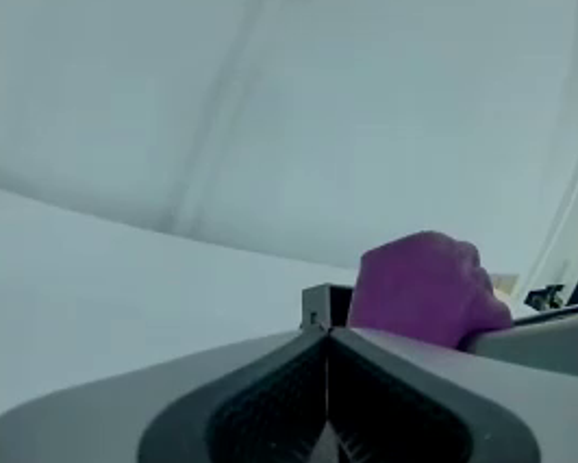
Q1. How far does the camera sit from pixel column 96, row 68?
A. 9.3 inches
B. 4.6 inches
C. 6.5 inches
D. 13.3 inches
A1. D

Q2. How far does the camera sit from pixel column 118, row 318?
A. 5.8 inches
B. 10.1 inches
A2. B

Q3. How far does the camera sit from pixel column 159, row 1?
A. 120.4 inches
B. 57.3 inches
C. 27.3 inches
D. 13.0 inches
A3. D

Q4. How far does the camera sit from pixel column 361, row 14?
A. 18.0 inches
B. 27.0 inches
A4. A

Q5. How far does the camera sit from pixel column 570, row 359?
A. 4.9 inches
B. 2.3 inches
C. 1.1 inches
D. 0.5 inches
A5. A

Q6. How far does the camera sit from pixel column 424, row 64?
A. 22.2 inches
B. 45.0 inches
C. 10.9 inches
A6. A

